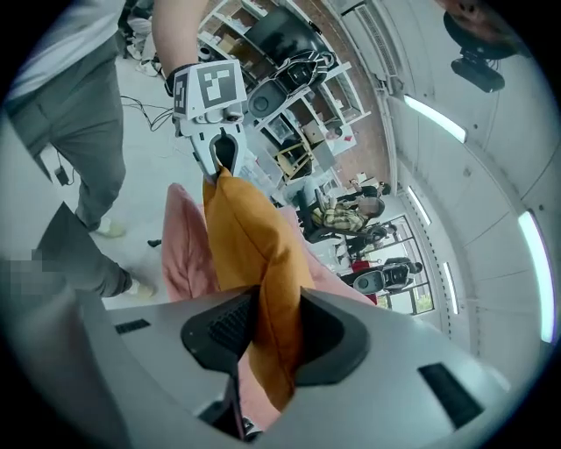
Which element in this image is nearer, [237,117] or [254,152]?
[237,117]

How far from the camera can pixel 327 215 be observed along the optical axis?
1.298 metres

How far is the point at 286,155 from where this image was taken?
2.076 meters

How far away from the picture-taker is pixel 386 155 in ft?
10.888

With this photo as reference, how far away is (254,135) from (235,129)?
8.453 ft

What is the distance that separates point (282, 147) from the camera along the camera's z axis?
1.975m

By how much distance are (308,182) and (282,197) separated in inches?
17.54

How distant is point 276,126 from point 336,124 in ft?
4.586

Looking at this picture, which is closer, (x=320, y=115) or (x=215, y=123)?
(x=215, y=123)

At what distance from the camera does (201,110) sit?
123mm

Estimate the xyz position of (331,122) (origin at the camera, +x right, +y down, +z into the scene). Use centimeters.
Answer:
(120.8, -239.0, 258.8)

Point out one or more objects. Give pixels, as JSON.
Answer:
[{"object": "pillow", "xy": [251, 238]}]

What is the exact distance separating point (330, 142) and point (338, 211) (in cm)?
134.7

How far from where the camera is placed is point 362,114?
76.30 inches

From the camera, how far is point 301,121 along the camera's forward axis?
246.2 centimetres

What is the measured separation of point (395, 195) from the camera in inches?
172.41

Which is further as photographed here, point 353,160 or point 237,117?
point 353,160

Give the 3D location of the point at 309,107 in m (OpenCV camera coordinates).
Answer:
(0.542, -2.155, 1.979)
